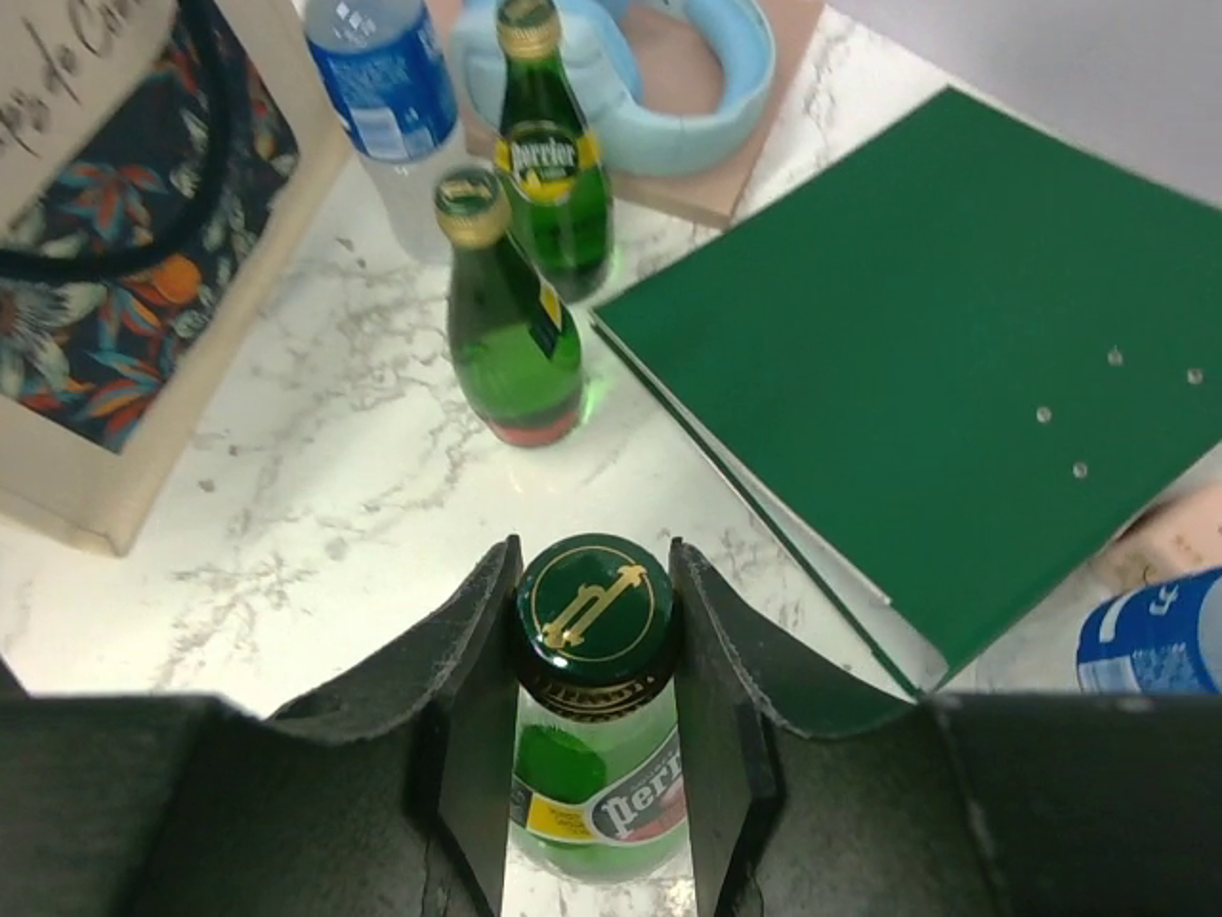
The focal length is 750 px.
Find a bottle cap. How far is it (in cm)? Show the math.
Pixel: (468, 199)
Opposite edges: (471, 167), (471, 247)
Span in pixels = 247 - 167 = 80 px
Actual span: about 3.0 cm
Distance from the camera = focal length * actual span / span in pixels = 750 * 3.0 / 80 = 28.1 cm
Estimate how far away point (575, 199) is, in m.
0.393
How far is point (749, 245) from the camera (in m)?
0.475
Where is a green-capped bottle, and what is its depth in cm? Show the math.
Pixel: (516, 344)
Opposite edges: (448, 324), (553, 289)
Span in pixels = sqrt((553 - 448)^2 + (324 - 289)^2) = 111 px
Actual span: about 5.1 cm
Distance from the camera = focal length * actual span / span in pixels = 750 * 5.1 / 111 = 34.5 cm
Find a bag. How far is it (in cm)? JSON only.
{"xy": [176, 144], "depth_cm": 38.5}
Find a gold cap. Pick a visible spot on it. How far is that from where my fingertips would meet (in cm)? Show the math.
Where the fingertips would meet: at (598, 564), depth: about 14.9 cm
Gold cap: at (516, 37), depth: about 31.7 cm
Forward = object depth - fingertip depth = 31.7 - 14.9 = 16.8 cm
Right of the fingertips: about -3.7 cm
Down from the fingertips: about -20.1 cm
Total distance = sqrt(forward^2 + right^2 + down^2) = sqrt(16.8^2 + (-3.7)^2 + (-20.1)^2) = 26.5 cm
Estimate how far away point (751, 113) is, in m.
0.465
